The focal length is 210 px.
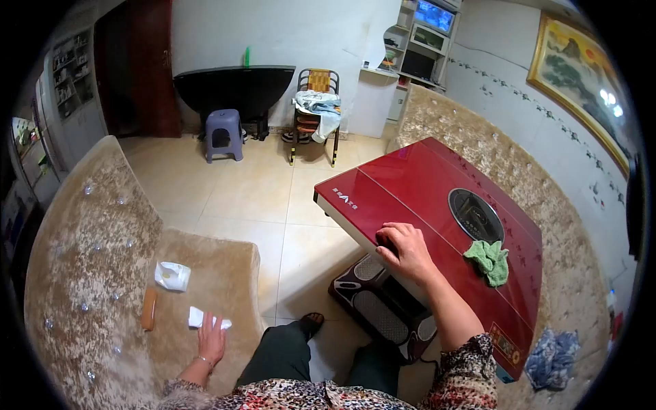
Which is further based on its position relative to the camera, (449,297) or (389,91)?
(389,91)

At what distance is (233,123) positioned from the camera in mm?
1547

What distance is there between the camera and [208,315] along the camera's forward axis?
21.59 inches

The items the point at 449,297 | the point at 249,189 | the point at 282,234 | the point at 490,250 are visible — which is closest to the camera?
the point at 449,297

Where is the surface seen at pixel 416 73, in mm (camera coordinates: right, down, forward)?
(1305, -1843, 2266)

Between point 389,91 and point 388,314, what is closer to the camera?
point 388,314

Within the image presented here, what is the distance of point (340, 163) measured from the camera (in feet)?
5.892

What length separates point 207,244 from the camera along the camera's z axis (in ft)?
2.423

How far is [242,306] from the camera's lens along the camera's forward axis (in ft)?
1.978

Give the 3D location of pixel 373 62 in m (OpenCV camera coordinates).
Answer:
(0.483, -1.369, 1.614)

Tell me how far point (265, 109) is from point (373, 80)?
108.6cm

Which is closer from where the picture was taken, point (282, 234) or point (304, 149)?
point (282, 234)

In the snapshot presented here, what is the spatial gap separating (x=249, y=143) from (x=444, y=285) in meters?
1.973

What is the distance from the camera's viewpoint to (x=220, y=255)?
28.07 inches

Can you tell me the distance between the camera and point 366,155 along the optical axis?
1.964m

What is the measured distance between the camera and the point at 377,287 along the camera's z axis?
94.5 cm

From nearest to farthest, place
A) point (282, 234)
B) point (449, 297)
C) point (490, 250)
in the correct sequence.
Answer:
point (449, 297), point (490, 250), point (282, 234)

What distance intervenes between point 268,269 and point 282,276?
0.303 feet

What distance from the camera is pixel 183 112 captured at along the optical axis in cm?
169.2

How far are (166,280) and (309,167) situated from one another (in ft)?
4.592

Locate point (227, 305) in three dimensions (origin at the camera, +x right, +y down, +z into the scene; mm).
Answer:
(-314, 328, 593)

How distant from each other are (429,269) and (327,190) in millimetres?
316

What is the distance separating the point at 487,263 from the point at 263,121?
2029 mm
